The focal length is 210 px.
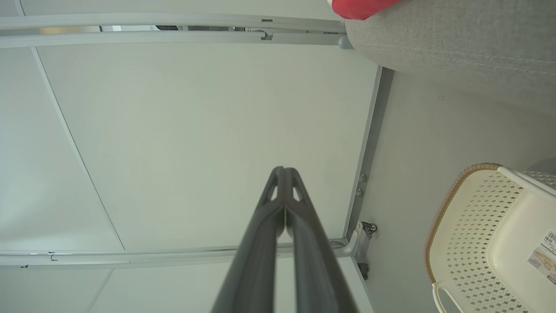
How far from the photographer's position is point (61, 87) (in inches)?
28.74

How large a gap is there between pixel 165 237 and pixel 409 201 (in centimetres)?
111.5

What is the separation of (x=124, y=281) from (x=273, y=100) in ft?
3.404

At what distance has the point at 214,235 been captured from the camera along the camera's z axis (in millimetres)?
1089

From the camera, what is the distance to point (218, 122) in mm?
828

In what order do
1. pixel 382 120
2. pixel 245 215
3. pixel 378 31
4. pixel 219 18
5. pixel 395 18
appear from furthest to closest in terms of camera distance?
1. pixel 245 215
2. pixel 382 120
3. pixel 219 18
4. pixel 378 31
5. pixel 395 18

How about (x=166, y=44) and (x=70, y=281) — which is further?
(x=70, y=281)

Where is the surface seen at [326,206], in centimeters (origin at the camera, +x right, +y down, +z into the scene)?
(24.2, 25.1, 105.5)

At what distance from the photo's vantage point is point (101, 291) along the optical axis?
35.33 inches

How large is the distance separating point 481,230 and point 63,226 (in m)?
1.605

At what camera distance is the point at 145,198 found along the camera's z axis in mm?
961

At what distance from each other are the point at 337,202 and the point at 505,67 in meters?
0.953

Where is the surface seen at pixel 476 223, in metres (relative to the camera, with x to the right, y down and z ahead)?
(0.410, 0.139, 0.423)

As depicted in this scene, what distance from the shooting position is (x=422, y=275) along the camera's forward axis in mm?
676

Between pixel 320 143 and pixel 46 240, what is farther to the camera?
pixel 46 240

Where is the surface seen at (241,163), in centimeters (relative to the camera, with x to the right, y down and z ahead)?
(-15.3, 3.1, 91.3)

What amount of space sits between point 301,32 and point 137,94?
24.36 inches

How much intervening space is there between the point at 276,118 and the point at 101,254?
115.0 cm

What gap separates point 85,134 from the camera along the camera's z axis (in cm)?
81.0

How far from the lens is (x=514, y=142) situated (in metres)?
0.409

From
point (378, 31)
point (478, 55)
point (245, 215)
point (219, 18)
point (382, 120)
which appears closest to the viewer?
point (478, 55)

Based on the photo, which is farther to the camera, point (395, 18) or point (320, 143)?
point (320, 143)

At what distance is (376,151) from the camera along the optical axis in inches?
36.97
